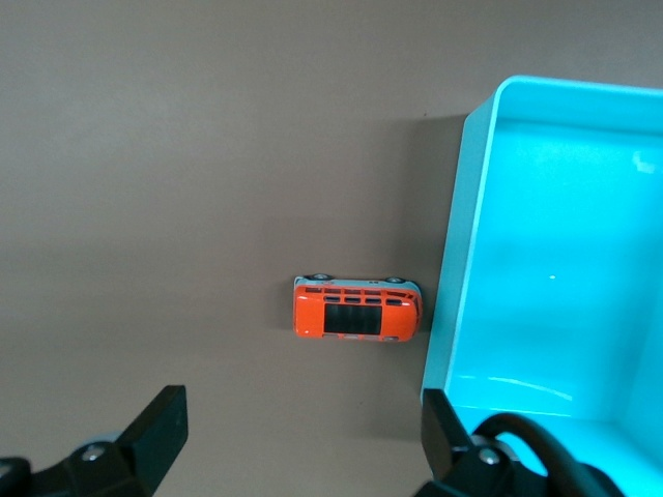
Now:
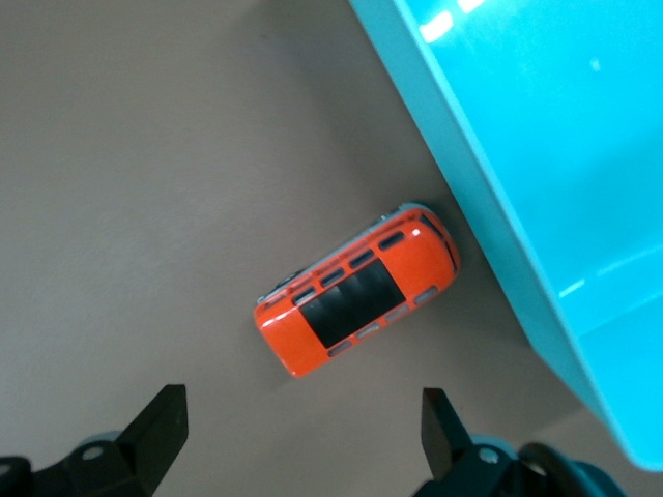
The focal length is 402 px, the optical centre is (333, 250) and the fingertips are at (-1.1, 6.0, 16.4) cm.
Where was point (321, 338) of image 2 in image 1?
[325, 325]
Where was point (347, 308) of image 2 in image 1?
[349, 319]
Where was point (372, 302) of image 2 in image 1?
[363, 325]
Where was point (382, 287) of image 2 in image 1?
[373, 321]
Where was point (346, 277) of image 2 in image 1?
[360, 305]
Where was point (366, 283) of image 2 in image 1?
[367, 314]
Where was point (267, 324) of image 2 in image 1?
[302, 298]
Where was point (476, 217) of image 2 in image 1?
[440, 313]
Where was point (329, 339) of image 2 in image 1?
[329, 328]
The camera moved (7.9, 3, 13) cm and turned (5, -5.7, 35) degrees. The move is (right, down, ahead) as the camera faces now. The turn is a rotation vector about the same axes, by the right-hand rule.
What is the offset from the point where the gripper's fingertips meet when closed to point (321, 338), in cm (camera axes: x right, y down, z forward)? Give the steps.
Same point in image 1: (325, 325)
Lens distortion: small
Corrected for the turn = (325, 325) rotated by (-5, 5.7, -35) degrees = (419, 339)
Parallax in x = 419 − 321 = 98 px
Pixels from centre = 419 − 333 = 86 px
Depth = (focal length × move right − pixels from centre × move ahead) ÷ parallax = (402 × 7.9 − 86 × 13) ÷ 98 = (3175.8 − 1118) ÷ 98 = 2057.8 ÷ 98 = 21.0 cm
Right of the camera = (x − centre x) × depth ÷ focal length = (321 − 333) × 21.0 ÷ 402 = -0.6 cm
Down from the camera = (y − centre y) × depth ÷ focal length = (338 − 250) × 21.0 ÷ 402 = 4.6 cm
Offset = (right, down, depth) − fingertips = (-0.6, 4.6, 21.0) − (-1.1, 6.0, 16.4) = (0.5, -1.4, 4.6) cm
Would the fingertips close on that exact spot? no
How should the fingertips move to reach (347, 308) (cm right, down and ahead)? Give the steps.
Same point in image 1: (349, 319)
Lens distortion: small
Corrected for the turn = (349, 319) rotated by (-5, 5.7, -35) degrees = (436, 320)
Parallax in x = 436 − 347 = 89 px
Pixels from centre = 436 − 333 = 103 px
Depth = (focal length × move right − pixels from centre × move ahead) ÷ parallax = (402 × 7.9 − 103 × 13) ÷ 89 = (3175.8 − 1339) ÷ 89 = 1836.8 ÷ 89 = 20.6 cm
Right of the camera = (x − centre x) × depth ÷ focal length = (347 − 333) × 20.6 ÷ 402 = 0.7 cm
Down from the camera = (y − centre y) × depth ÷ focal length = (308 − 250) × 20.6 ÷ 402 = 3.0 cm
Offset = (right, down, depth) − fingertips = (0.7, 3.0, 20.6) − (-1.1, 6.0, 16.4) = (1.8, -3.0, 4.2) cm
Would the fingertips close on that exact spot? no
